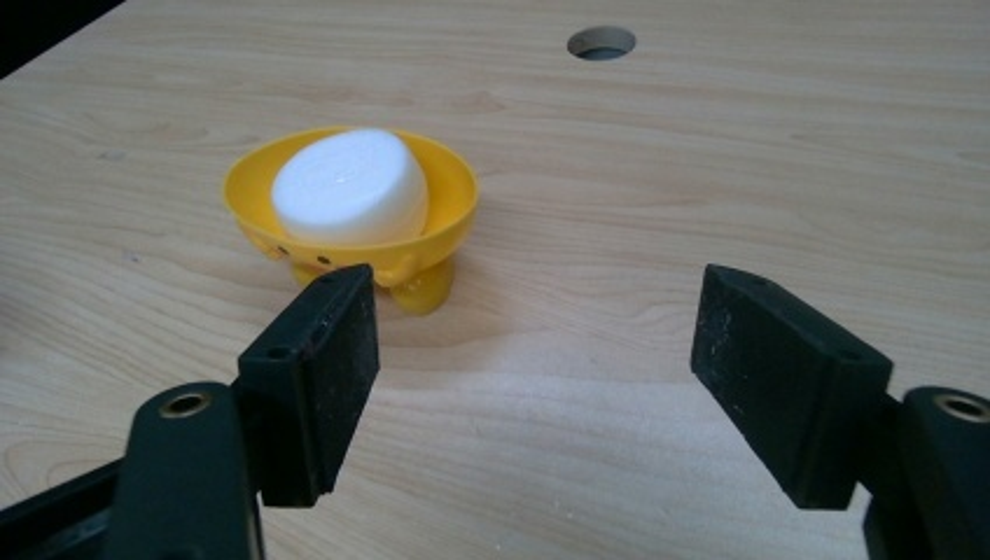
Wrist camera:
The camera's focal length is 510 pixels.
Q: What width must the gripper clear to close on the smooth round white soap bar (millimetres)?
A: 65mm
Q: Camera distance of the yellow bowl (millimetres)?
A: Around 205mm.
